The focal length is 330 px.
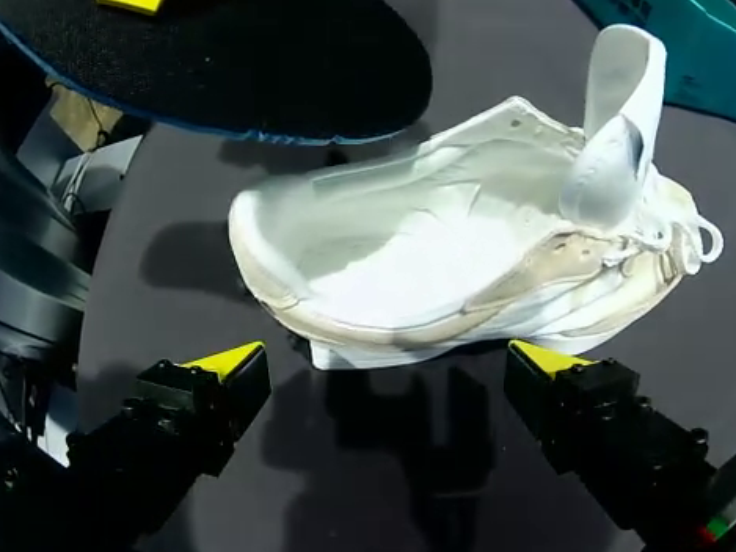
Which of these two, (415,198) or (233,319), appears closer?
(415,198)

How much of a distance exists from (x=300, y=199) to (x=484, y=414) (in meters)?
0.158

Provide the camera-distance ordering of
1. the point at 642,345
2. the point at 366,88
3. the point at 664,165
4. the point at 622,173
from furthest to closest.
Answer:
the point at 664,165 > the point at 642,345 > the point at 366,88 > the point at 622,173

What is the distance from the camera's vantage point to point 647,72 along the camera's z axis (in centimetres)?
5.2

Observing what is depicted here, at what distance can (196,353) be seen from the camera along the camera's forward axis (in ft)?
0.697

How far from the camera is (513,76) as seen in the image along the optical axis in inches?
10.42

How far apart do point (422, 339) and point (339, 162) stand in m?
0.177

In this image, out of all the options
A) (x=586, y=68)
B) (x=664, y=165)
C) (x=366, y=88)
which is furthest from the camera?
(x=586, y=68)

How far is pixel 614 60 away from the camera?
0.234 ft

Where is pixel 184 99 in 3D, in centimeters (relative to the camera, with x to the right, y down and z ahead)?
(-4.7, -4.2, 6.5)

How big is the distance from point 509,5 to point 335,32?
425 millimetres

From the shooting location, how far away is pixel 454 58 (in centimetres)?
28.1

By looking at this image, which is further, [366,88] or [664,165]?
[664,165]

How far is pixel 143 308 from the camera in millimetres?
230

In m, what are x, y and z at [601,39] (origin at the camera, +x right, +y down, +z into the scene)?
(0.082, -0.080, 0.072)

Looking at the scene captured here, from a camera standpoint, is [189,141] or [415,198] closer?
[415,198]

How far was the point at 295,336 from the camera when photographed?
0.209m

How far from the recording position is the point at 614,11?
0.803 ft

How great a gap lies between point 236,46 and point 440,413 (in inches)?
7.87

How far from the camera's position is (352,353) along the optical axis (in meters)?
0.184

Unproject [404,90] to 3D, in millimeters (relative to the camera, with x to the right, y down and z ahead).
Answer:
(12, -65, 103)

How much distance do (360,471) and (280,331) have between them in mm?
103

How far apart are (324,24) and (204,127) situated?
0.177ft
